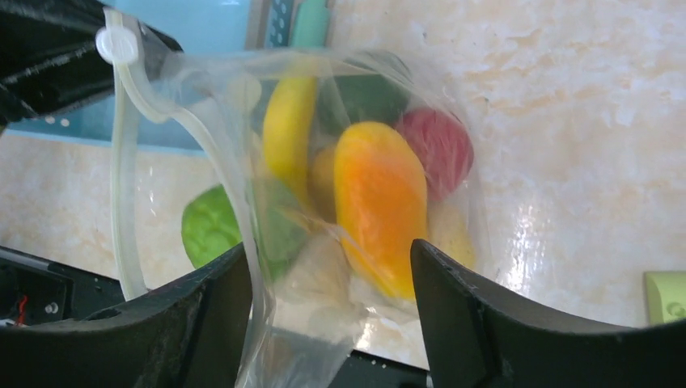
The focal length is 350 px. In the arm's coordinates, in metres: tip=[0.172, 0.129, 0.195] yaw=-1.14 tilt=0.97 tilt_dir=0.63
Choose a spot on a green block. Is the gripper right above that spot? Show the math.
Green block: at (665, 283)
Spot straight below the gripper: (394, 233)
Offset right in the image: about 0.203 m
Offset up in the image: about -0.036 m
Image right, in the arm's axes = (cos(yaw), sin(yaw)) = (cos(-1.14), sin(-1.14)) = (0.418, -0.909)
Image up, in the arm's axes = (-sin(yaw), cos(yaw)) = (0.909, 0.418)
Move = offset right * image right + offset up * image up = 0.203 * (0.418, -0.909) + (-0.036) * (0.909, 0.418) = (0.052, -0.200) m
New position = tip + move = (0.172, 0.129) + (0.052, -0.200) = (0.224, -0.071) m
Length of the move = sqrt(0.052^2 + (-0.200)^2) = 0.207 m
Lined up (within 0.02 m)? 0.207 >= 0.02, so no
